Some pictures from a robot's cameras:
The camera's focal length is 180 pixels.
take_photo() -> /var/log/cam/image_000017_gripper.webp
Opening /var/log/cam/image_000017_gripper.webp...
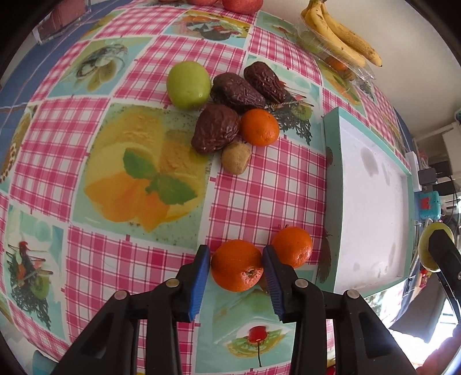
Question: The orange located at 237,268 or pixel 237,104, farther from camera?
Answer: pixel 237,104

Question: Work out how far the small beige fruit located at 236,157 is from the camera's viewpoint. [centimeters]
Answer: 12.8

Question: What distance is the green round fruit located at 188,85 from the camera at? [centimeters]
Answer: 11.2

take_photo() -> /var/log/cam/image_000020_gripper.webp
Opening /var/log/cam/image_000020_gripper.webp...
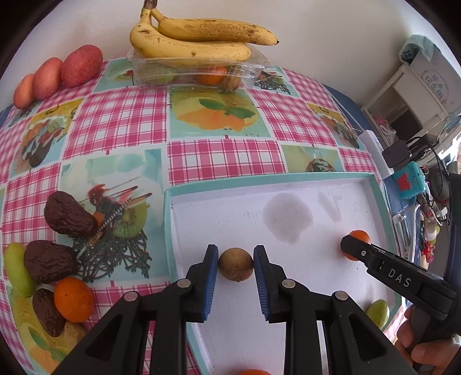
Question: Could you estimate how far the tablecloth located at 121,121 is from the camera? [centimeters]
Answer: 14.7

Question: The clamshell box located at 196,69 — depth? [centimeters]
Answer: 16.4

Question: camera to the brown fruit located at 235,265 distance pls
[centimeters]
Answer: 10.9

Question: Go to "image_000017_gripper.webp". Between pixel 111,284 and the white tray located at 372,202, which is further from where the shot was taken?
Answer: white tray located at 372,202

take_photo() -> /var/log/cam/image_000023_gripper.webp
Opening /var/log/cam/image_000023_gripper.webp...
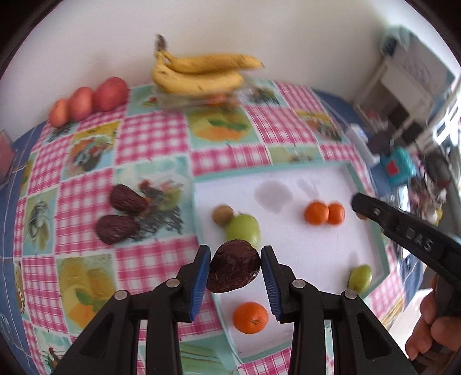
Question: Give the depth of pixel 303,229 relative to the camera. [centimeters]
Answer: 23.6

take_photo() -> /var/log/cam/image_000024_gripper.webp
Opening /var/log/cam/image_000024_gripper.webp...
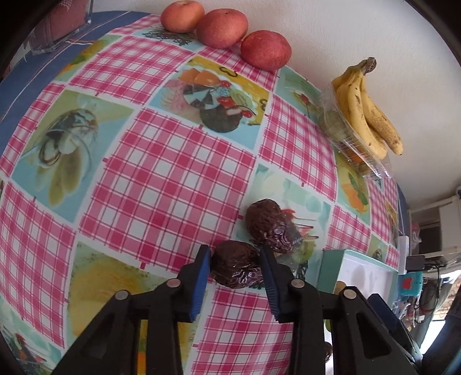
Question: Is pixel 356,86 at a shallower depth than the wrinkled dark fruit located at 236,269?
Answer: no

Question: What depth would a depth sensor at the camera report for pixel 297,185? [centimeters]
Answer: 18.2

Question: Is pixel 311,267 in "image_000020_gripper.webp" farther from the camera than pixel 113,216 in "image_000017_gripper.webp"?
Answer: yes

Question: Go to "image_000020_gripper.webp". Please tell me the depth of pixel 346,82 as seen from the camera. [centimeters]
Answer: 35.5

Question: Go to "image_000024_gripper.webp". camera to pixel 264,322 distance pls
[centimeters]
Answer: 14.0

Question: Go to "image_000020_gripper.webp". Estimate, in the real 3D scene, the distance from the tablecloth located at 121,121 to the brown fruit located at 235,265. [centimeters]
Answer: 18.0

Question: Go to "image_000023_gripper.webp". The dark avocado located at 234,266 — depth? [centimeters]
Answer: 10.8

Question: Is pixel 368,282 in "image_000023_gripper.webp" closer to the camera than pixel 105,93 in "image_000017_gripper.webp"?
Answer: no

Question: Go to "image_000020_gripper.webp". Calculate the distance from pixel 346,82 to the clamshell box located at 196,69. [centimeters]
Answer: 47.4

